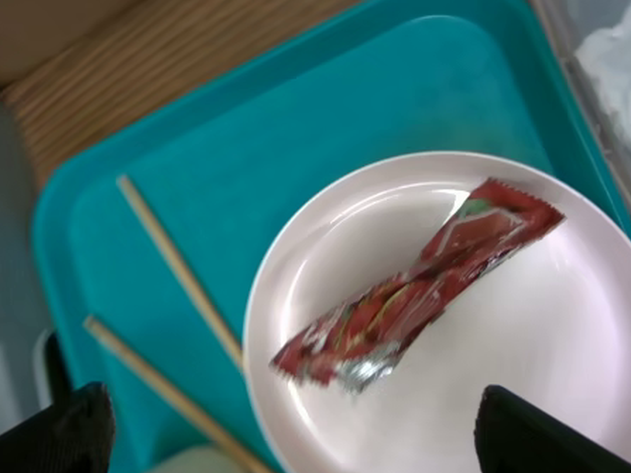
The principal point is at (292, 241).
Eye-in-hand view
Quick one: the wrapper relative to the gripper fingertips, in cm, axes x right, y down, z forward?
2.5, 1.4, 11.2

